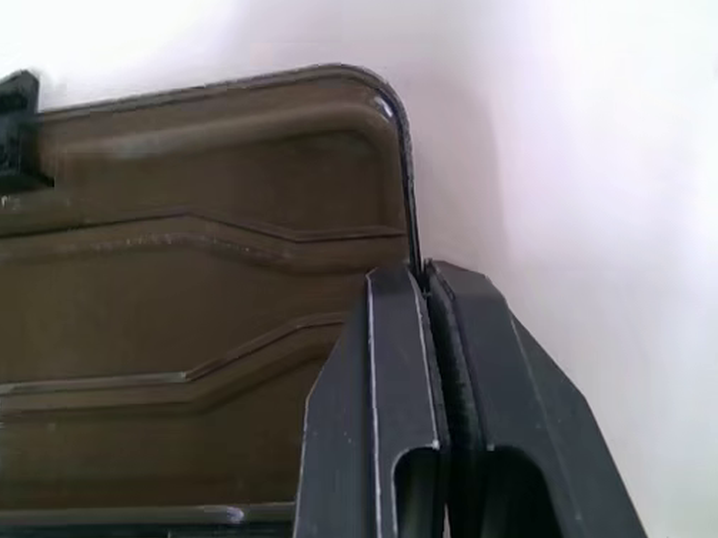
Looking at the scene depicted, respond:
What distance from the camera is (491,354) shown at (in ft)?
0.221

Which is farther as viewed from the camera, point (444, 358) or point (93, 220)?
point (93, 220)

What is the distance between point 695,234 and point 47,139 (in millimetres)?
126

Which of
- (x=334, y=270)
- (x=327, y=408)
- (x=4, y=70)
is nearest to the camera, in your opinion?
(x=327, y=408)

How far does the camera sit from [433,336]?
0.246 feet

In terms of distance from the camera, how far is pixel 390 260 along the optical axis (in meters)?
0.099

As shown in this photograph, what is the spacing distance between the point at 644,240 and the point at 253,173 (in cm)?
7.3

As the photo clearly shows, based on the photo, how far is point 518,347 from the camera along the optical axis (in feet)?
0.225

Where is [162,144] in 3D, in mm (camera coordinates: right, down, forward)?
(-39, -25, 109)

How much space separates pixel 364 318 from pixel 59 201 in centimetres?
7.6

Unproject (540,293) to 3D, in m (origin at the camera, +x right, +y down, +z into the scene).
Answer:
(0.033, 0.004, 0.103)

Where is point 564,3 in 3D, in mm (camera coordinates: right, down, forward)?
(41, -53, 112)

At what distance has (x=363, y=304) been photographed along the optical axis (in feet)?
0.251

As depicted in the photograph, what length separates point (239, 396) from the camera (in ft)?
0.335

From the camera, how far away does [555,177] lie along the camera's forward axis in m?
0.106

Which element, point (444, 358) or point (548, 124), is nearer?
point (444, 358)

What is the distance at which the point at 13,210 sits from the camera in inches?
4.45

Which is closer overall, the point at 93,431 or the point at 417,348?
the point at 417,348

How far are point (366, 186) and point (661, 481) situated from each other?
0.234ft

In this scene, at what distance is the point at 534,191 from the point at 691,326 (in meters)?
0.036

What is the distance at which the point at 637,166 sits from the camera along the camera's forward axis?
4.14 inches

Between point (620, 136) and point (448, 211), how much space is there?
0.117 feet

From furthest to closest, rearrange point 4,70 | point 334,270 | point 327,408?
point 4,70
point 334,270
point 327,408
